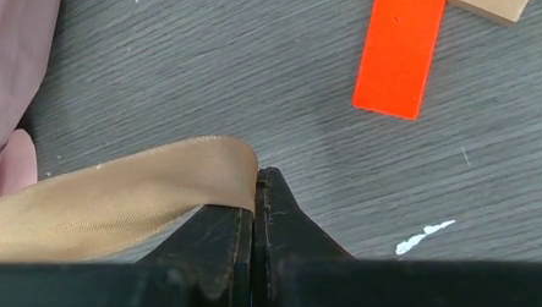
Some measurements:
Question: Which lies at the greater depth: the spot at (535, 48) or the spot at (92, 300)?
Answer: the spot at (535, 48)

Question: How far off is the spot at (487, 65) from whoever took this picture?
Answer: 199 millimeters

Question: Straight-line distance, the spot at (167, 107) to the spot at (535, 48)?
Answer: 157 millimeters

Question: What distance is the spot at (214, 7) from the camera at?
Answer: 232 millimeters

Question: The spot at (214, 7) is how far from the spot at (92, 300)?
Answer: 213 millimeters

